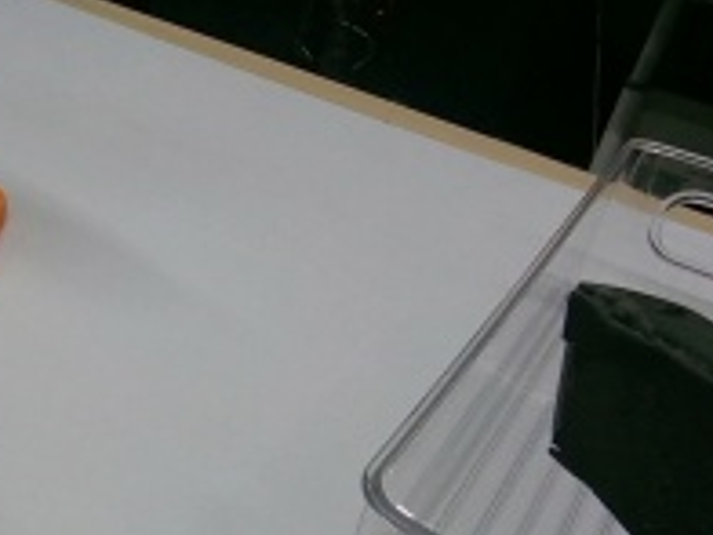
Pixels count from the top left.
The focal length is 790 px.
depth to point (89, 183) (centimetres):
38
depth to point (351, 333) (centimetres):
32
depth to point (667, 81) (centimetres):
176
